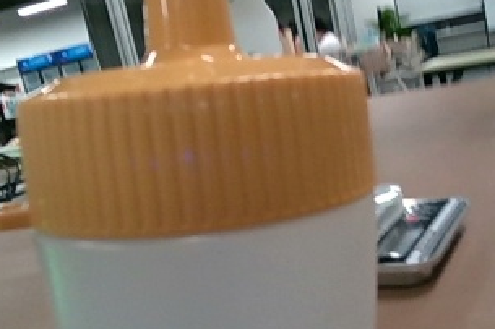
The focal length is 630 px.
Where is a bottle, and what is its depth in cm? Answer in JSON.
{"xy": [202, 179], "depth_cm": 7.6}
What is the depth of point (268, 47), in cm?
107.5
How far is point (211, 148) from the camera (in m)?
0.076
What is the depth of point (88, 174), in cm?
7.7
